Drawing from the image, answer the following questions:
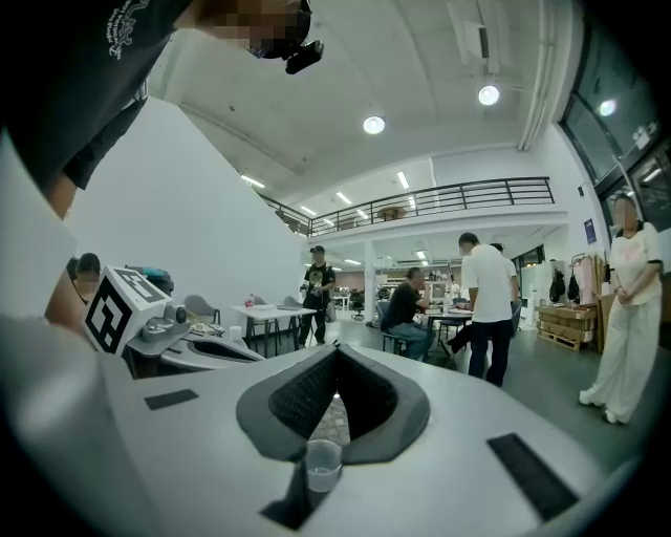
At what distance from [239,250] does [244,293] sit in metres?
0.711

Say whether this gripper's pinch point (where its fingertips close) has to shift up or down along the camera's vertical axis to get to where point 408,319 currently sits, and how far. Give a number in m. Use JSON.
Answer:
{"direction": "down", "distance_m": 0.581}

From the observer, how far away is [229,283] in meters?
2.154

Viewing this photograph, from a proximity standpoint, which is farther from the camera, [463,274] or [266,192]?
[266,192]

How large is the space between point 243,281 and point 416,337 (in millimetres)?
2619

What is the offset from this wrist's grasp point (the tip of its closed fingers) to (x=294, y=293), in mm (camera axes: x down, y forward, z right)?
(498, 3263, -936)

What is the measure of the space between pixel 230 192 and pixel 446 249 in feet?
20.018

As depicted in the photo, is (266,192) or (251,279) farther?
(266,192)

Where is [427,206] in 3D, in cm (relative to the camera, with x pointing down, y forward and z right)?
(-175.1, 397.6, 254.2)

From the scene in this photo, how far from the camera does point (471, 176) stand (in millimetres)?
3123

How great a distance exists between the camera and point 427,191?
3.680 m

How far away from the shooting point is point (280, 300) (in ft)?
9.928

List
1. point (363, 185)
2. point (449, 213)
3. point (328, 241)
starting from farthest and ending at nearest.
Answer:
point (363, 185)
point (328, 241)
point (449, 213)

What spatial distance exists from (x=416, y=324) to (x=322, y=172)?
19.436ft

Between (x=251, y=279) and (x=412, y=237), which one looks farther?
(x=412, y=237)

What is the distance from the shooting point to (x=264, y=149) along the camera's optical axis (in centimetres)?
463.9

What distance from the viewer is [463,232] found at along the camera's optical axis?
314.8cm

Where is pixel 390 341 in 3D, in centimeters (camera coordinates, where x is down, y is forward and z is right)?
(135.2, 268.7, 97.8)

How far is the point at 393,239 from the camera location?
4142 mm

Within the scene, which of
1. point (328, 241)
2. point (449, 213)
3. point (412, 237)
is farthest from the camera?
point (328, 241)

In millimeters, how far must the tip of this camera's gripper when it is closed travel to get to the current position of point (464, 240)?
1776

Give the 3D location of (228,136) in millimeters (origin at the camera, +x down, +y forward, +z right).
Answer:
(-4508, 3865, -3755)

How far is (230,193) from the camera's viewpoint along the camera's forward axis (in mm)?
2195

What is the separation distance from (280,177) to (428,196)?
19.551ft

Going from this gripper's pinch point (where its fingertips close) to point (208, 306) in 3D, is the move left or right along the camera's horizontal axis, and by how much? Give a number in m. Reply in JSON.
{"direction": "left", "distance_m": 1.791}

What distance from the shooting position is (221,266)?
81.62 inches

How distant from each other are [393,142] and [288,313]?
18.028ft
